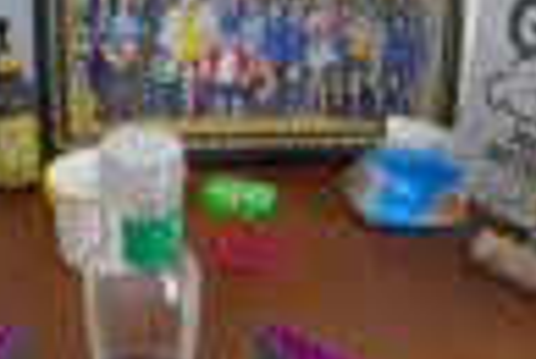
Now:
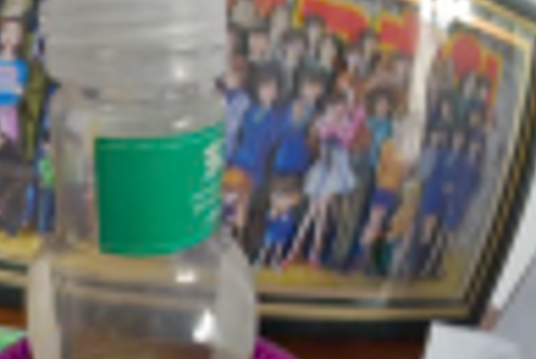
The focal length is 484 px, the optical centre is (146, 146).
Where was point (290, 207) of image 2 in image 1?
[300, 75]
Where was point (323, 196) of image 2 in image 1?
[319, 67]
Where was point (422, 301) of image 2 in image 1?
hidden
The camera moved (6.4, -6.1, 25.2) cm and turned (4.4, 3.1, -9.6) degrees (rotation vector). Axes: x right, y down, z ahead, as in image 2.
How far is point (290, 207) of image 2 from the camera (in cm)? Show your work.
In image 1: (300, 75)
Lens distortion: too large to triangulate
Estimated depth ≈ 36.4 cm
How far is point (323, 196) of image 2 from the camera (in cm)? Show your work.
In image 1: (319, 67)
Lens distortion: too large to triangulate
Estimated depth ≈ 36.4 cm
